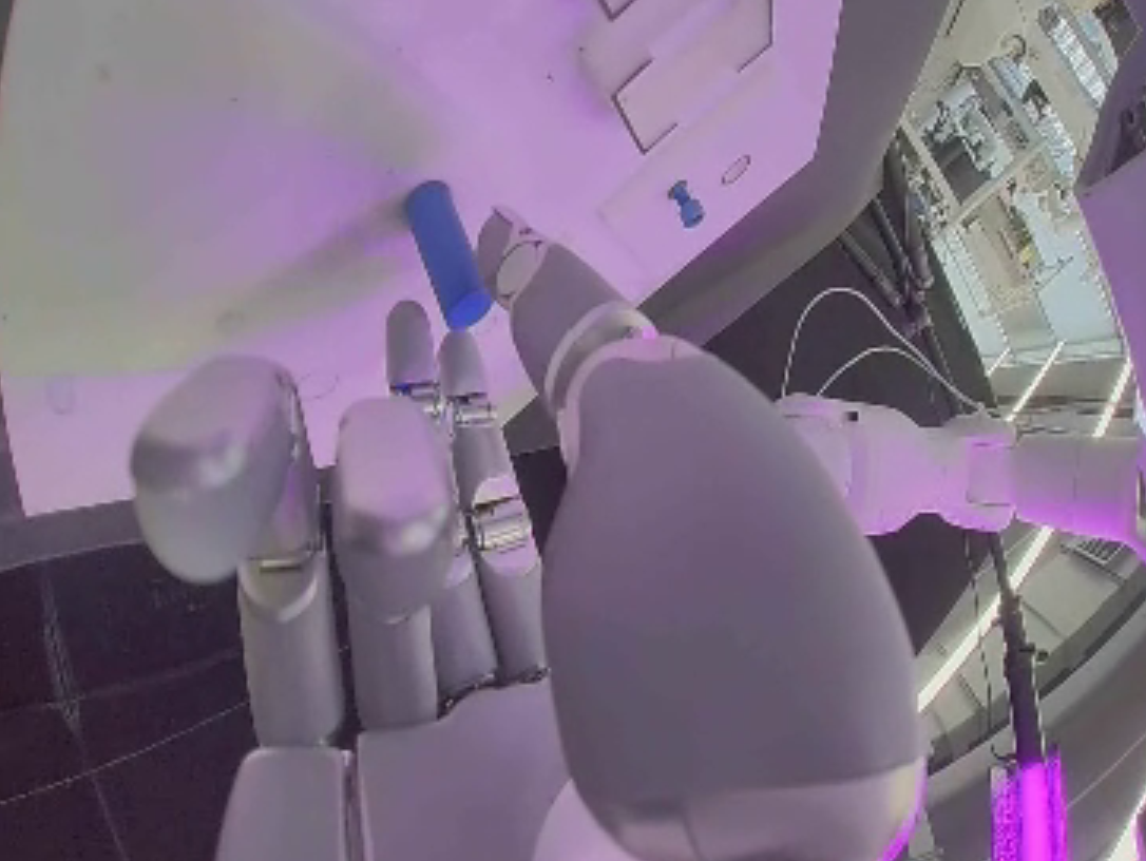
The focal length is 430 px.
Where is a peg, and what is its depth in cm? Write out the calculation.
Position in the image: (444, 254)
Edges: (418, 184), (473, 323)
Span in the image = √((473 - 418)² + (323 - 184)²) = 149 px
True span ≈ 4.7 cm
Depth = focal length × true span / span in the image = 430 × 4.7 / 149 = 13.6 cm
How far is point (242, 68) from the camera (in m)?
0.071
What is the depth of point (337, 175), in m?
0.114
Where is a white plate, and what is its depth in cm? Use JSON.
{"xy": [277, 49], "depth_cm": 7.3}
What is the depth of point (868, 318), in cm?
66.1
